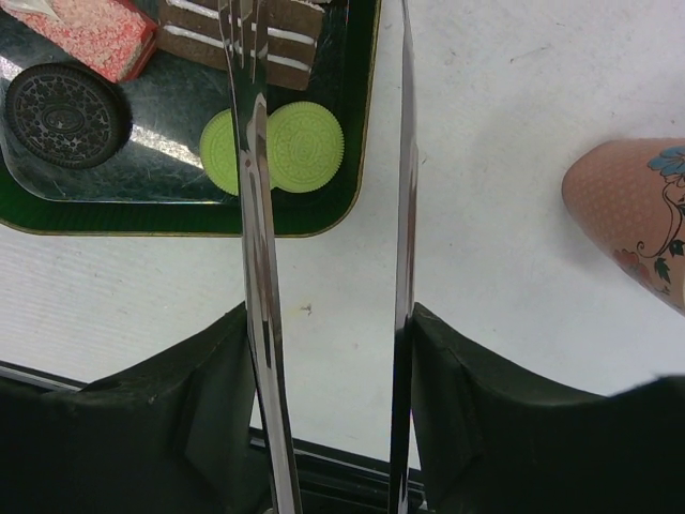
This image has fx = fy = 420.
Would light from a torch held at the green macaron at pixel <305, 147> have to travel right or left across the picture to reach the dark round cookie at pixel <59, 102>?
left
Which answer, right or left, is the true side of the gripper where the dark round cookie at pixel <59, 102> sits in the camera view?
left
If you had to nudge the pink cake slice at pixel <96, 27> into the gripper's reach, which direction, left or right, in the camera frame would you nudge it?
right
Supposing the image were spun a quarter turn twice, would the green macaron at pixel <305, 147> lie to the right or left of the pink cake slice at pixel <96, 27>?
left
